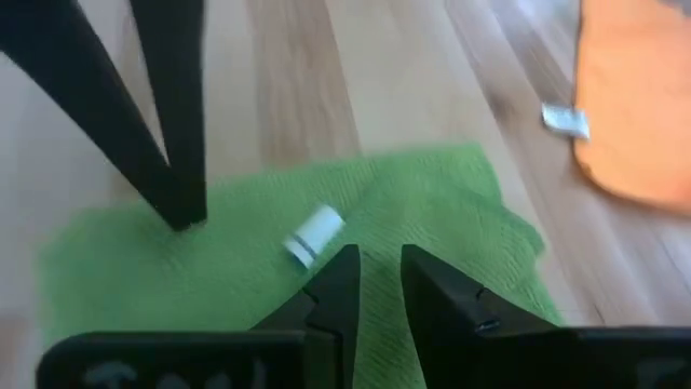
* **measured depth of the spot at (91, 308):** 108 mm
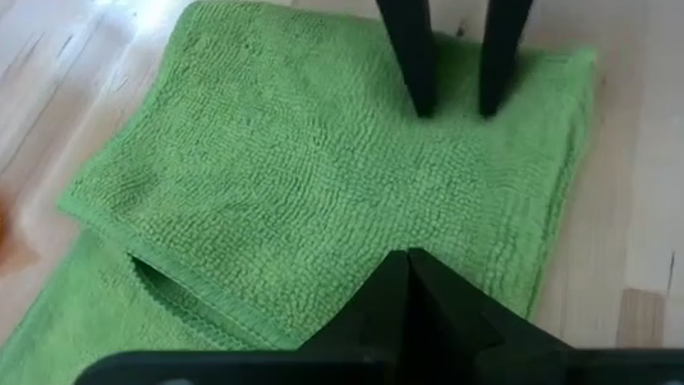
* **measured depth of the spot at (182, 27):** 181 mm
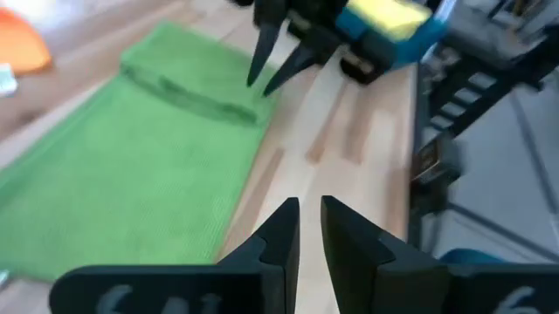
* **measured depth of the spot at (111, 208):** 201 mm
